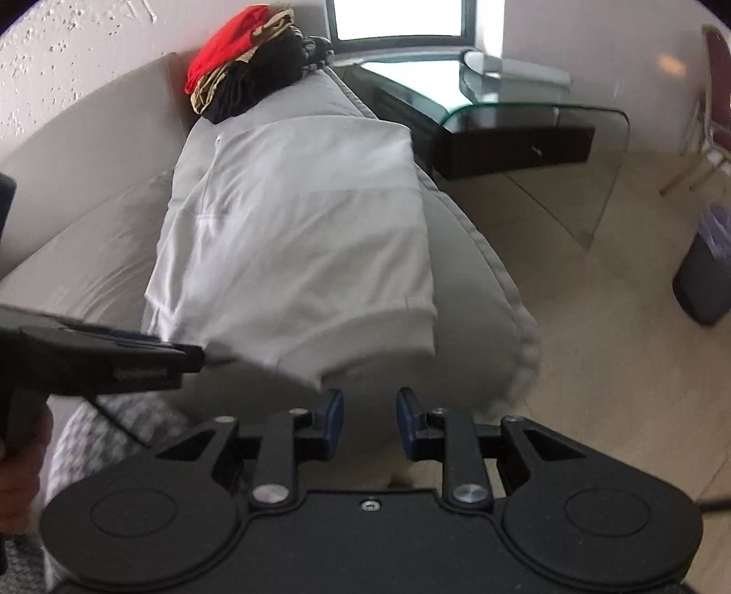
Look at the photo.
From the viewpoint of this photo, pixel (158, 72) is 0.441 m away.
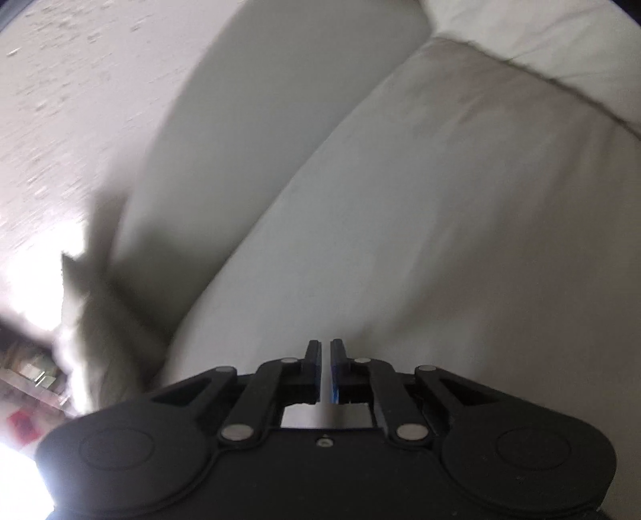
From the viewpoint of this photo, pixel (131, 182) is 0.598 m away.
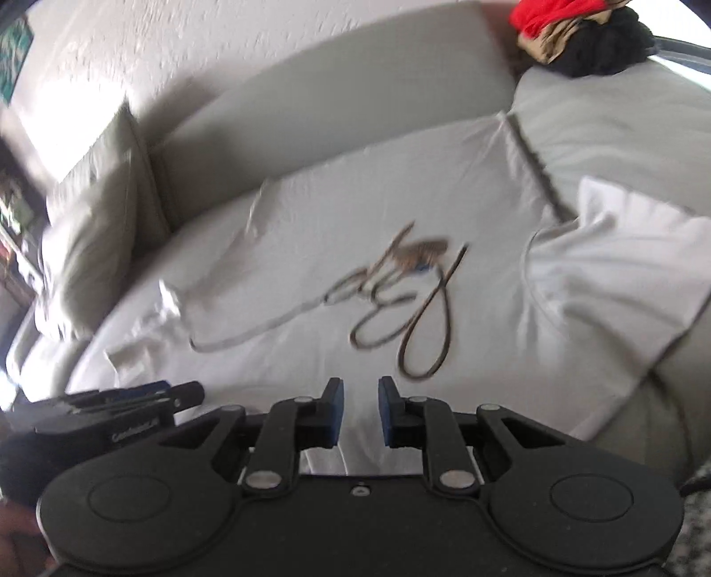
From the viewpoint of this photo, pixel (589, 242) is 0.218 m away.
